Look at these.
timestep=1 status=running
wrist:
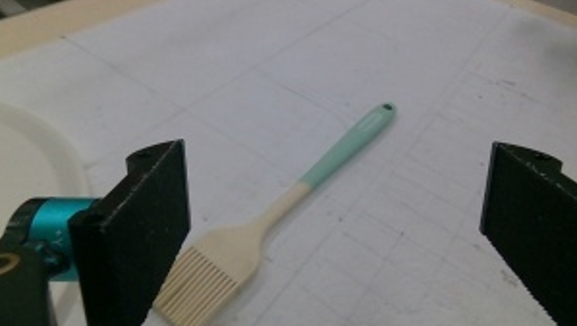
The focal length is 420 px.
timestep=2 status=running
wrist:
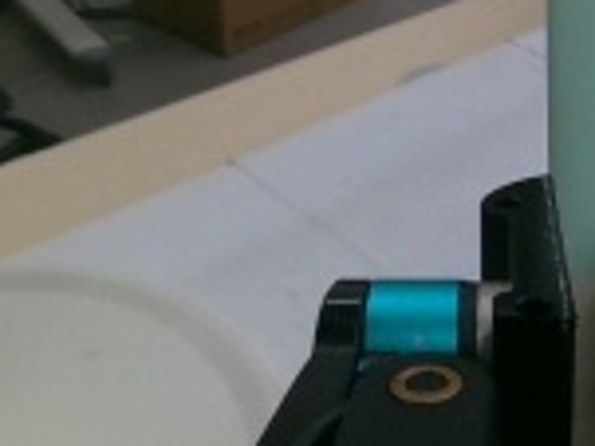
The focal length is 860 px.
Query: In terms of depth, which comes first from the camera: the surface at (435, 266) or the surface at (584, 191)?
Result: The surface at (584, 191).
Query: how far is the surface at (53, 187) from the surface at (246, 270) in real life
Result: Approx. 12.1 cm.
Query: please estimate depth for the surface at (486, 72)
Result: Approx. 49.0 cm.
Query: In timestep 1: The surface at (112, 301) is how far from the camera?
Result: Approx. 6.7 cm.
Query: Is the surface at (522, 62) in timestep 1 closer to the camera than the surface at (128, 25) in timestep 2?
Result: Yes.
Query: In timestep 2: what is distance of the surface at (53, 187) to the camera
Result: Approx. 43.2 cm.
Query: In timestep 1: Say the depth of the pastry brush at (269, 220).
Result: Approx. 21.7 cm.
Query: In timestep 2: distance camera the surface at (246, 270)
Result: Approx. 36.0 cm.
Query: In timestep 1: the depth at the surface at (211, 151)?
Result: Approx. 25.0 cm.
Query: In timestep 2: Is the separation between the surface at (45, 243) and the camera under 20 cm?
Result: No.
